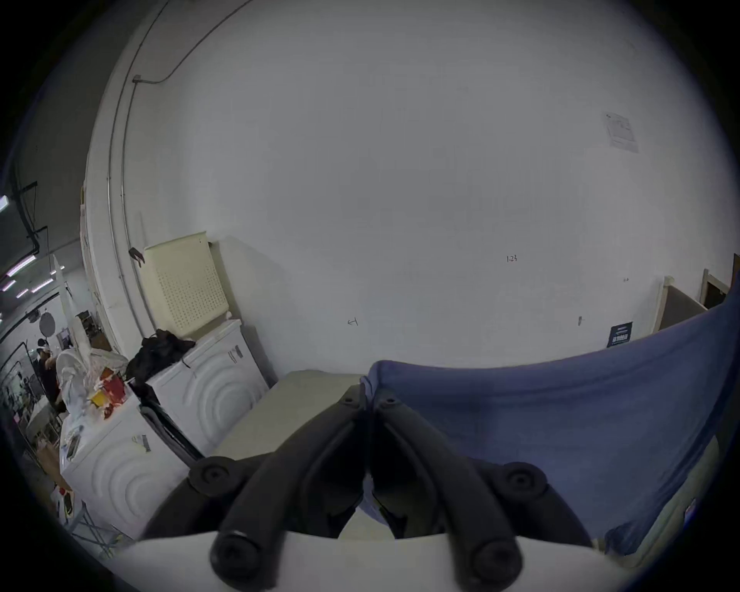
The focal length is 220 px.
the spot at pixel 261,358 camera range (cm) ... 121.1
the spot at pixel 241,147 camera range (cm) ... 75.2
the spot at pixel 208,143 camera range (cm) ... 77.7
